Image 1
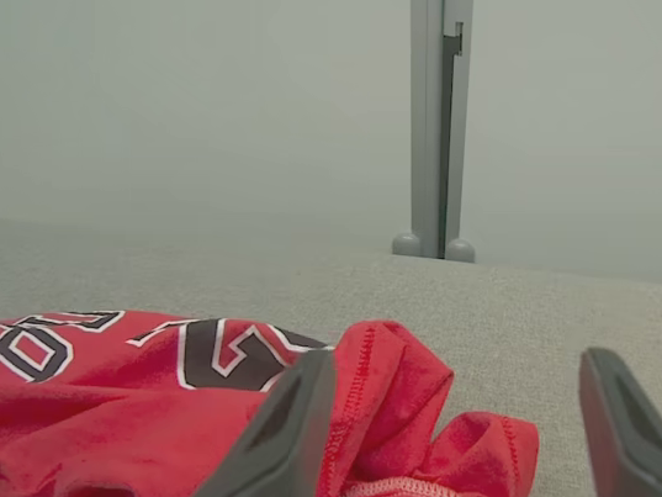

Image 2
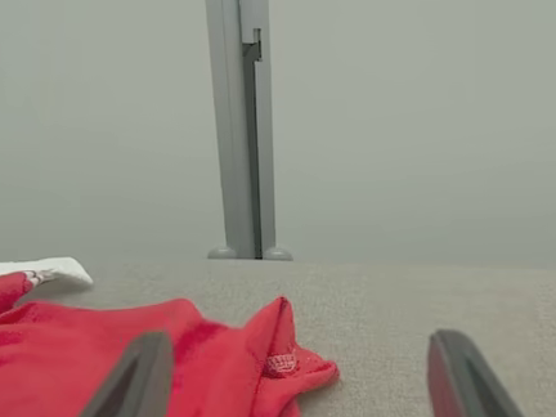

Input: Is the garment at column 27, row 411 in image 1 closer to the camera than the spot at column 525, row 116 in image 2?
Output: yes
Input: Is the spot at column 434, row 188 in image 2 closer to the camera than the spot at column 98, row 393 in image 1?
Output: no
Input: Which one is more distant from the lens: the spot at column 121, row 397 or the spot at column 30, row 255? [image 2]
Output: the spot at column 30, row 255
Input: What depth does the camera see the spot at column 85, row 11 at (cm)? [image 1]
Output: approx. 85.2 cm
